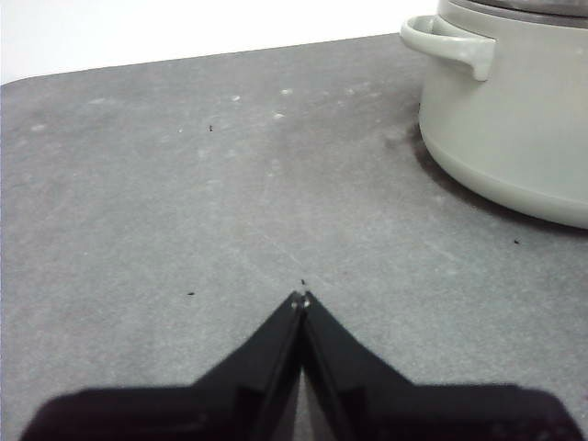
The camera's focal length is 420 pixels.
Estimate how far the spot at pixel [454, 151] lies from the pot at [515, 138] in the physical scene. about 5.2 centimeters
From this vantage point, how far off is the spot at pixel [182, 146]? about 43.6 centimeters
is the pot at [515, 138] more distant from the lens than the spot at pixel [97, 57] no
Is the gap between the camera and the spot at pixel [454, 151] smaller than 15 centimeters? no
